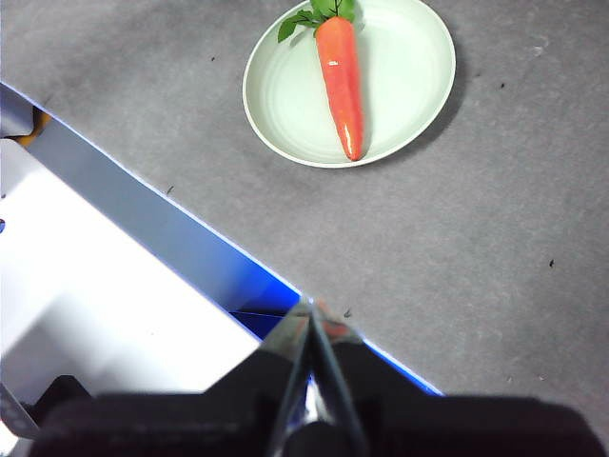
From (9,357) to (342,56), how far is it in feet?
1.363

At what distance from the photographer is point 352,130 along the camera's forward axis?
0.375 meters

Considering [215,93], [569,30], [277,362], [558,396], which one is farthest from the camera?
[215,93]

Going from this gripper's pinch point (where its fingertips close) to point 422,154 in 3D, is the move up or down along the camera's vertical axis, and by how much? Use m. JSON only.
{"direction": "up", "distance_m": 0.090}

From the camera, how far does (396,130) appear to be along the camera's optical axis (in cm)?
38.7

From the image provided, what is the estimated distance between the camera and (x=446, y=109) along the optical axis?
0.390 meters

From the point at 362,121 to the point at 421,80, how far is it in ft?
0.235

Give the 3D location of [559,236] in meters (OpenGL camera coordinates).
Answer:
(0.191, -0.007, -0.332)

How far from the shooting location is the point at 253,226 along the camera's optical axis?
0.396m

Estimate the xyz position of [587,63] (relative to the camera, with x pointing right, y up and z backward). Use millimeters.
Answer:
(238, 142, -371)

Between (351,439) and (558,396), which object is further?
(558,396)

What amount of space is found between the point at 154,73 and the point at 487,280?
408 mm

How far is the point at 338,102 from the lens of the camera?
1.251 feet

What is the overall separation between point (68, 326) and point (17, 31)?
0.420m

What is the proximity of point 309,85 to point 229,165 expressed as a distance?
4.48 inches

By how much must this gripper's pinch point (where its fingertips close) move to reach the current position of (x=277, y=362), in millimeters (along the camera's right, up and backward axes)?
(-7, -3, 43)

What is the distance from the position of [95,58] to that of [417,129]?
1.293 ft

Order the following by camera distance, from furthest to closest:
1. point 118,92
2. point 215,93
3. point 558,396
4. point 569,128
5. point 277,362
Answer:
point 118,92 → point 215,93 → point 569,128 → point 558,396 → point 277,362

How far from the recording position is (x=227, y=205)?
16.10 inches

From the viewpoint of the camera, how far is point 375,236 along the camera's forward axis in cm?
36.7

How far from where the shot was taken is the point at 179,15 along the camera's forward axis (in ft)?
1.659

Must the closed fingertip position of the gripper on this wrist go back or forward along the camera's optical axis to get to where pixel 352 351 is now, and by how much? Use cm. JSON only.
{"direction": "back", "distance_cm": 3.7}

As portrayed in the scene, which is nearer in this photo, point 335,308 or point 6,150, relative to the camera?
point 335,308

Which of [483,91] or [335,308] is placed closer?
[335,308]

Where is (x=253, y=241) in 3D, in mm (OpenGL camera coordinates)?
(-53, -13, -391)

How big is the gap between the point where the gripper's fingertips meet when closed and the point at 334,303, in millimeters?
227

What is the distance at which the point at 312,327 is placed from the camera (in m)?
0.112
